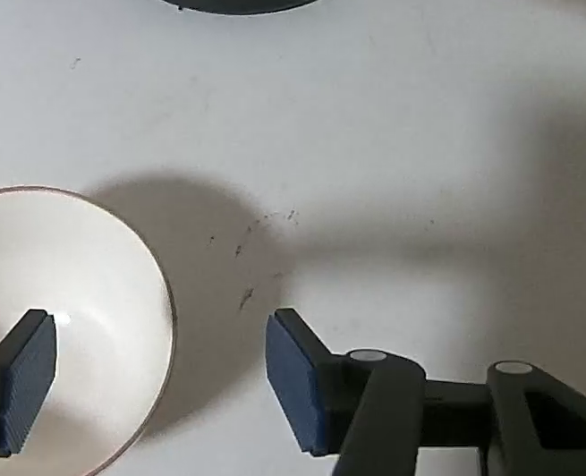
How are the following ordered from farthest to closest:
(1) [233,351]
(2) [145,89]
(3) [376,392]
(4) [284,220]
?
1. (2) [145,89]
2. (4) [284,220]
3. (1) [233,351]
4. (3) [376,392]

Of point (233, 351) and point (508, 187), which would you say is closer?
point (233, 351)

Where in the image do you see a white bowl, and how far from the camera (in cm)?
(25, 284), 25.7 cm

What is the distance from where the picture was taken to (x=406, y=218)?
315 millimetres

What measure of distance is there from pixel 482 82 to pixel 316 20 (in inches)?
4.12

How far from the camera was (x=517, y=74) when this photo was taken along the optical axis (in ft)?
1.22

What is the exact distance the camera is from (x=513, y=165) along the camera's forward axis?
1.107 feet

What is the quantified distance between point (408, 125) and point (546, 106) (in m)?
0.09

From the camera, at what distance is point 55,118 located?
12.97 inches

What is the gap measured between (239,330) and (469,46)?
0.22 metres

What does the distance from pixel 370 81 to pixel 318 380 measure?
275 millimetres

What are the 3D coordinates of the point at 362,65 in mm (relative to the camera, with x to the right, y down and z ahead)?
(41, -94, 363)

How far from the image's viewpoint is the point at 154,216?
30.4 centimetres

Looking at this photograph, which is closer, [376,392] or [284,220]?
[376,392]

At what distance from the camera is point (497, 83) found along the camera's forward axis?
1.205 feet

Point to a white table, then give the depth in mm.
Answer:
(437,105), 354 mm

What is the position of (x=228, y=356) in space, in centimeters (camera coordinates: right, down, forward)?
(-2.6, 4.9, 27.4)

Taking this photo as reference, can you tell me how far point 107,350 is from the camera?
0.828 feet

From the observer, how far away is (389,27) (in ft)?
1.25
